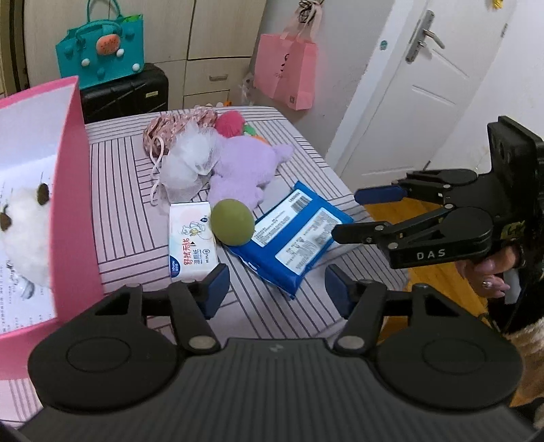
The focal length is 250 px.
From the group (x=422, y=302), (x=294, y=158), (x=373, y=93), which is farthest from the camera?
(x=373, y=93)

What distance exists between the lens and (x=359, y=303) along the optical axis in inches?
3.24

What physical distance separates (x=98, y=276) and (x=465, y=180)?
0.347 meters

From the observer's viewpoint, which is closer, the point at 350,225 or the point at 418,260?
the point at 418,260

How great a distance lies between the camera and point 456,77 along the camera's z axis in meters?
0.859

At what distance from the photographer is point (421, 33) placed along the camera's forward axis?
1.952 feet

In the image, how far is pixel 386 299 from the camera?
8.7 cm

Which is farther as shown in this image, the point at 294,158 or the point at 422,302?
the point at 294,158

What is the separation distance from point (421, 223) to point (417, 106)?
3.361 ft

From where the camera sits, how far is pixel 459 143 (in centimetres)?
124.9

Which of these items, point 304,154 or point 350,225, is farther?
point 304,154

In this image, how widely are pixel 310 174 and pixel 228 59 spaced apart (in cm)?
101.4

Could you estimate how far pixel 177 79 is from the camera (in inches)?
39.14

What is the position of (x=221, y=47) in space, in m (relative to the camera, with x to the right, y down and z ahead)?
(-0.250, -0.756, 0.989)

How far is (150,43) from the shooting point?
77.2 cm

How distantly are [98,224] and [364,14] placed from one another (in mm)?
870

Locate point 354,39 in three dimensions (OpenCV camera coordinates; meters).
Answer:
(0.259, -0.551, 0.658)

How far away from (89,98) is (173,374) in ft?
2.956

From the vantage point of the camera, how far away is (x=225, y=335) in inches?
7.55

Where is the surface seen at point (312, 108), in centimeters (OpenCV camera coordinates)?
(14.6, -38.9, 91.5)

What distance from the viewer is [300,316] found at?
22.0 cm

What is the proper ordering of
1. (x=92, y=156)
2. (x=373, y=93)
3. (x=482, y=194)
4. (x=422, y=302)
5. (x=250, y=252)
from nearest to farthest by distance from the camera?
(x=422, y=302)
(x=482, y=194)
(x=250, y=252)
(x=92, y=156)
(x=373, y=93)

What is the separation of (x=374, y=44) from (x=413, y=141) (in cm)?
68.3
